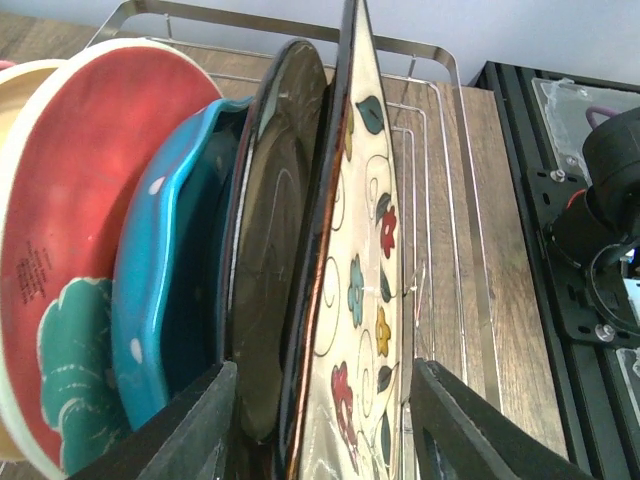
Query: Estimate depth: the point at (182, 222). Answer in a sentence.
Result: The distance from the camera to the point at (182, 222) comes out to 133mm.
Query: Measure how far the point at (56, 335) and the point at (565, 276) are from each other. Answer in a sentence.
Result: The real-world distance between the point at (56, 335) and the point at (565, 276) is approximately 389mm.
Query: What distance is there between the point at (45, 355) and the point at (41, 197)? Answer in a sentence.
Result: distance from the point at (45, 355) to the point at (41, 197) is roughly 53mm
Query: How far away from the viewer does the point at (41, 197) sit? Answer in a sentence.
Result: As far as I can tell, the point at (41, 197) is 129mm from the camera.
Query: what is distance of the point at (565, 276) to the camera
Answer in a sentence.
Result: The camera sees the point at (565, 276) at a depth of 360mm.
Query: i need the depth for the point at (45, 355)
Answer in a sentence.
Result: The z-distance from the camera to the point at (45, 355) is 131mm.
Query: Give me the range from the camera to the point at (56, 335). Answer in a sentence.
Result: Measured from the camera, the point at (56, 335) is 138mm away.
